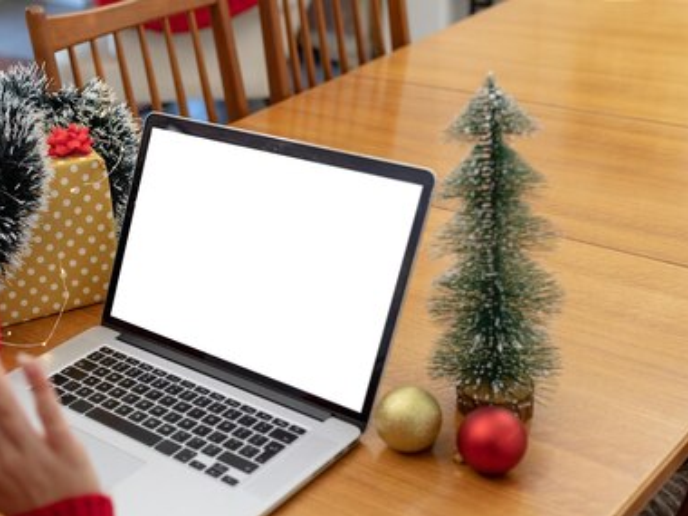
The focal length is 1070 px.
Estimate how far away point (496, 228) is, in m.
0.909
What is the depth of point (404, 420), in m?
0.920
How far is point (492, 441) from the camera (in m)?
0.880
